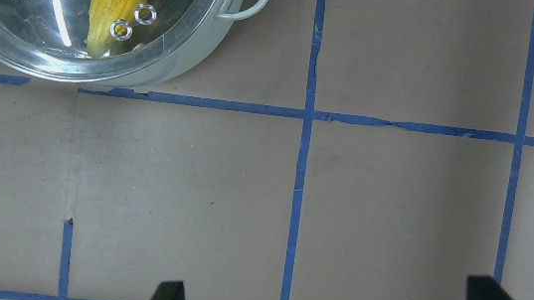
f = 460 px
What's the sideways correction so the jaws line up with the lid @ (26,19)? Reply in plain English. I'd say 23.9 cm to the left.
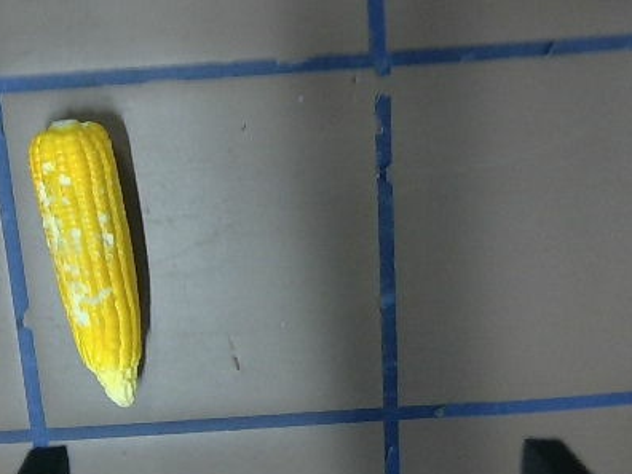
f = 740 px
What's the sideways correction so the jaws line up with the corn @ (74,171)? Reply in plain English. I'd say 10.3 cm to the left.
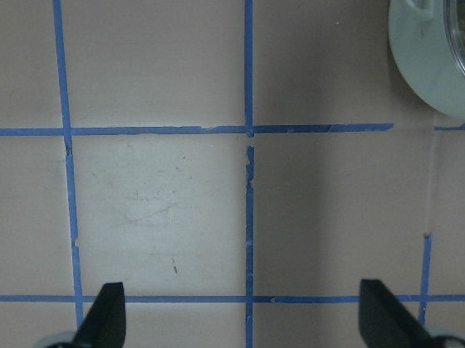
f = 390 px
What's the sideways correction so the jaws line up with the lid @ (458,12)? Reply in plain English. I'd say 21.8 cm to the right.
